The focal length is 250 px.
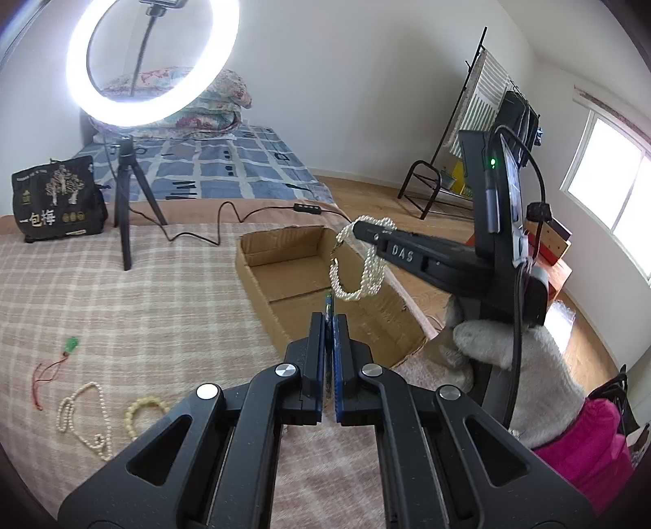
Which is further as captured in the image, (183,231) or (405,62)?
(405,62)

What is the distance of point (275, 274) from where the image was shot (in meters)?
0.390

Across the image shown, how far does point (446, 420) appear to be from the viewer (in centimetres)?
5.3

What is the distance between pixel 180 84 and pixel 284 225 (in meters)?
0.344

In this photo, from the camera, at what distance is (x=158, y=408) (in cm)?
18.1

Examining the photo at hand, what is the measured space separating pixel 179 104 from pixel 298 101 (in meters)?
1.386

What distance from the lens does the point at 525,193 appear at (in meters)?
2.199

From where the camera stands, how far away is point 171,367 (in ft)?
0.735

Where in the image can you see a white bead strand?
(81, 415)

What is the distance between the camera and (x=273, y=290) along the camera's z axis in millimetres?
362

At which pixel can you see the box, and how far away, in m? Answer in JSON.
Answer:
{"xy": [260, 248], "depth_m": 0.382}

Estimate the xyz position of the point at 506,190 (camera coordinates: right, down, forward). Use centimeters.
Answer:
(9.5, -3.4, 10.4)

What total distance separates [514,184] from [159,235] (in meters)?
0.488

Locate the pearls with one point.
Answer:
(360, 265)

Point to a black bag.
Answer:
(56,200)

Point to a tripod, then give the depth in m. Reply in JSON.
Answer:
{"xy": [123, 212], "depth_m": 0.287}

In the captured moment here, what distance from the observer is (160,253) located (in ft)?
1.143

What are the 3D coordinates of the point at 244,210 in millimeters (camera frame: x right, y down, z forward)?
(-178, -101, 521)

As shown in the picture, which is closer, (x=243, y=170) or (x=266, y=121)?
(x=243, y=170)

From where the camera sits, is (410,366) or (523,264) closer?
(523,264)

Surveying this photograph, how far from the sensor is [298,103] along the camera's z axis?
1395mm

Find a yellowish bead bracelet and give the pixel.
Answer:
[142,411]

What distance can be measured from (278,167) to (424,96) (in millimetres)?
1564
